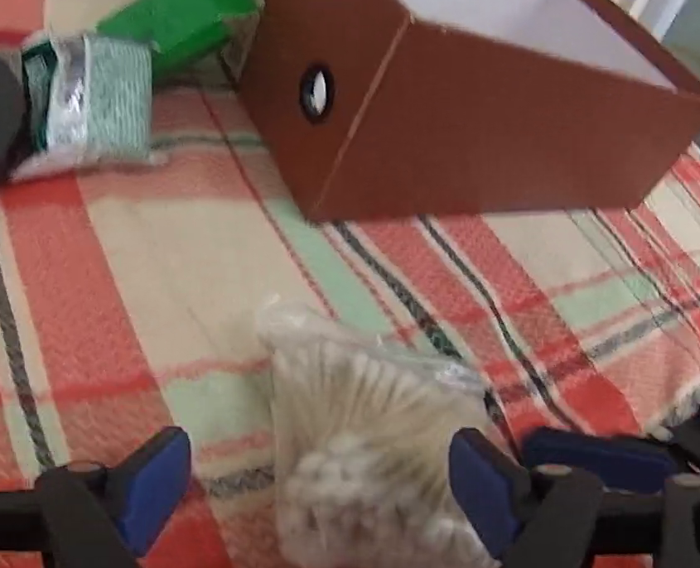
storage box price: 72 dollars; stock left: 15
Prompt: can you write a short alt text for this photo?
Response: A gripper reaches toward a clear bag of cotton swabs on a plaid cloth, with an open box behind it.

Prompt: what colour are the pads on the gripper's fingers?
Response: They're dark blue.

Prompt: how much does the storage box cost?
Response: 72 dollars

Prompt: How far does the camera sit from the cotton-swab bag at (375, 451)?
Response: 6.6 in, roughly.

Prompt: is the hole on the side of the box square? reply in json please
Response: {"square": false, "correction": "the hole on the side of the box is round, with a dark ring around it"}

